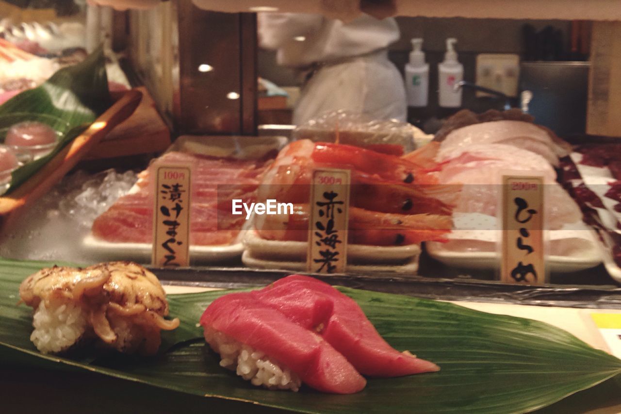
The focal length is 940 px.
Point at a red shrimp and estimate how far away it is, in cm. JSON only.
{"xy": [359, 227], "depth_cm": 61.1}
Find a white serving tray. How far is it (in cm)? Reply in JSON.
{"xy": [354, 256], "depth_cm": 60.8}
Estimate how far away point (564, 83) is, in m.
0.69
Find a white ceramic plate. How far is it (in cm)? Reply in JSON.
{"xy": [350, 267], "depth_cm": 60.4}
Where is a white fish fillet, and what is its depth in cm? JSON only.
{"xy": [489, 181], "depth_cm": 63.0}
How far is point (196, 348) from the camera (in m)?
0.51
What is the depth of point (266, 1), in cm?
56.1
